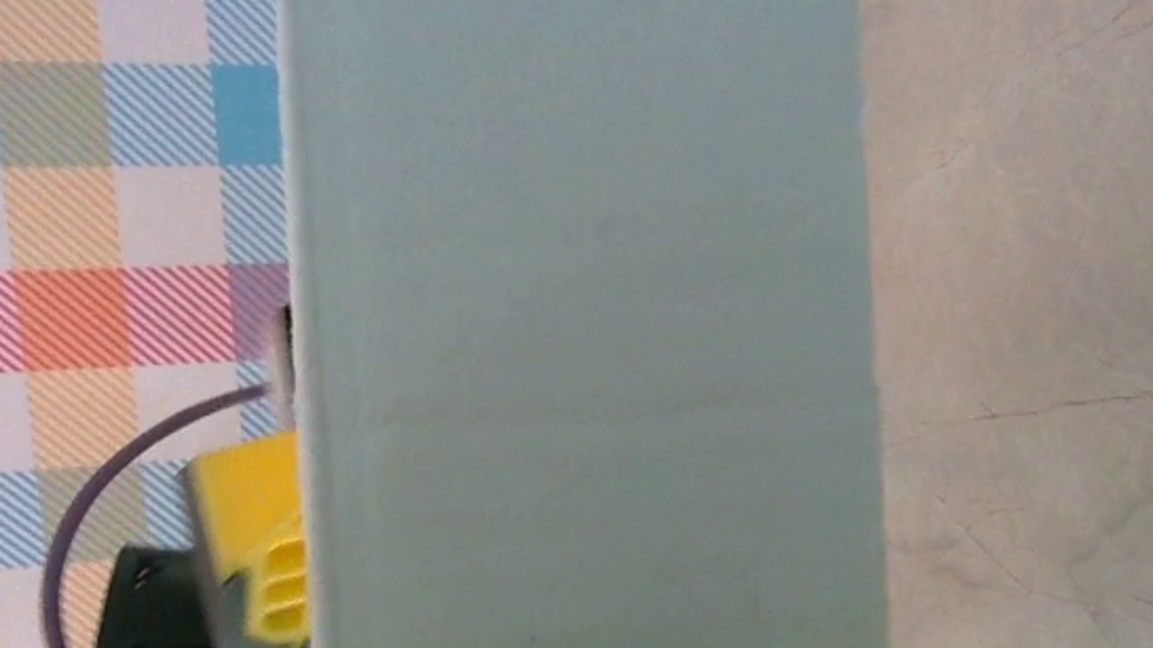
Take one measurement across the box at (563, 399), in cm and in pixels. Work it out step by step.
Actual size ≈ 4.1 cm
Edge pixels: (298, 413), (874, 384)
Size in the image = √((874 − 298)² + (413 − 384)²) = 577 px
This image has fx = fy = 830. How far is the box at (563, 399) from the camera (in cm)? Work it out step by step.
Depth = focal length × actual size / size in the image = 830 × 4.1 / 577 = 5.9 cm
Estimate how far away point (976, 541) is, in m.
0.26
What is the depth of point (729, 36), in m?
0.06
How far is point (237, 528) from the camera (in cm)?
20.6
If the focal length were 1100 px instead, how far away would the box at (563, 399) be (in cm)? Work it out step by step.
Depth = focal length × actual size / size in the image = 1100 × 4.1 / 577 = 7.8 cm
